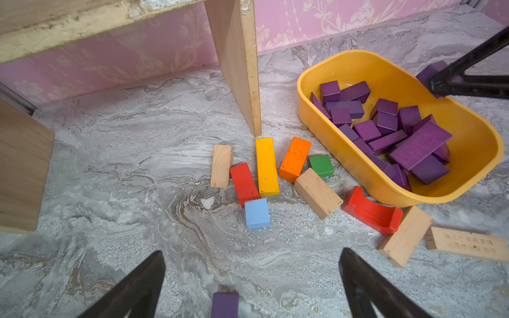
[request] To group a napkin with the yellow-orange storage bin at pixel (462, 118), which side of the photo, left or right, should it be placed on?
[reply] Right.
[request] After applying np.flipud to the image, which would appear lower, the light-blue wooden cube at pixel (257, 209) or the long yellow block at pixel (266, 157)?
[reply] The long yellow block.
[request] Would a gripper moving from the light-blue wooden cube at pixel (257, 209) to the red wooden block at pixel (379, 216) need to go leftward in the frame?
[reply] No.
